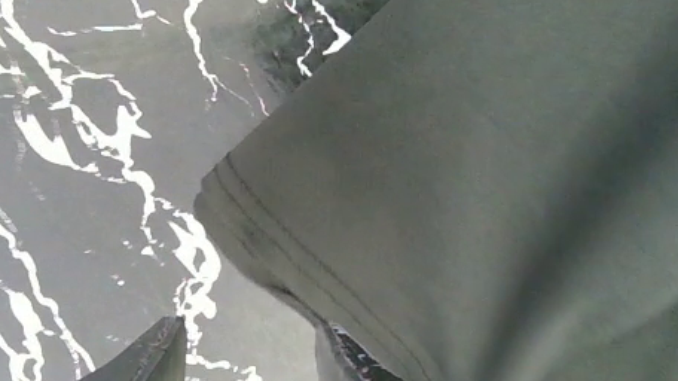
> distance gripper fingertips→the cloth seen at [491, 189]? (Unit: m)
0.083 meters.
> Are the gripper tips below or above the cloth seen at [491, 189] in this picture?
Below.
